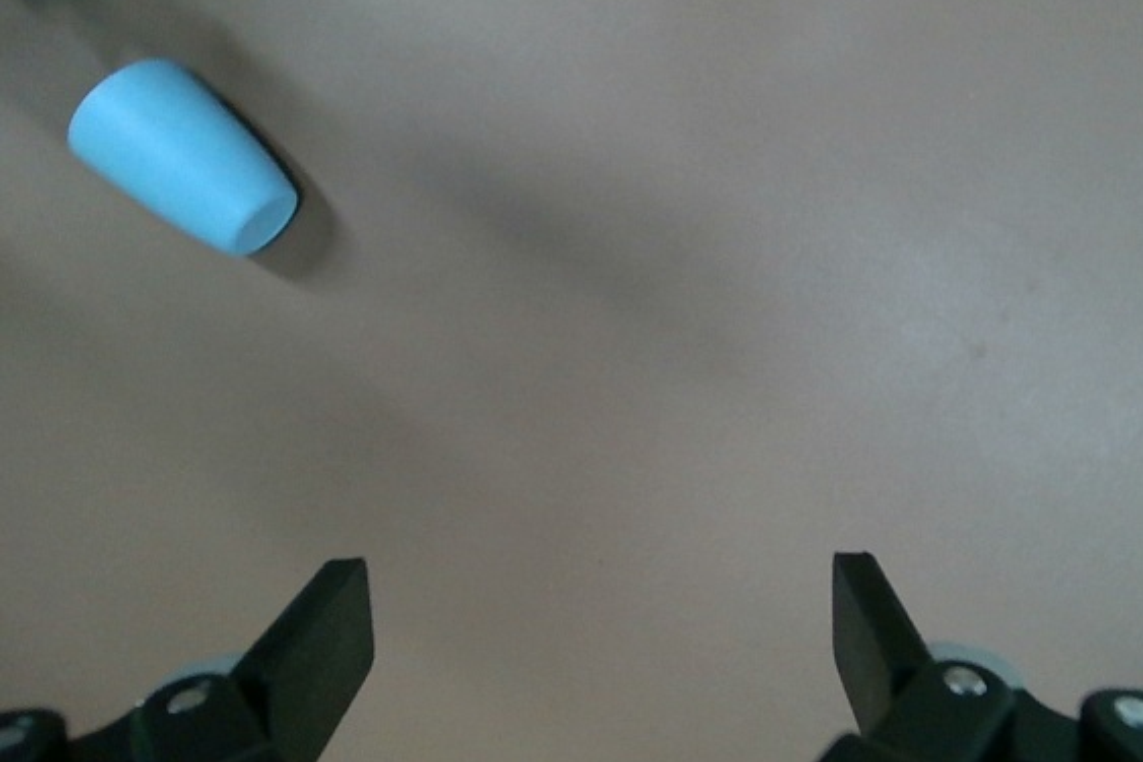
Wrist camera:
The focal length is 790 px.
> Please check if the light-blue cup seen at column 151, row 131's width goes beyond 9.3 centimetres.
no
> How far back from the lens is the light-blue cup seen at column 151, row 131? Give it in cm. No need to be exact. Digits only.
43
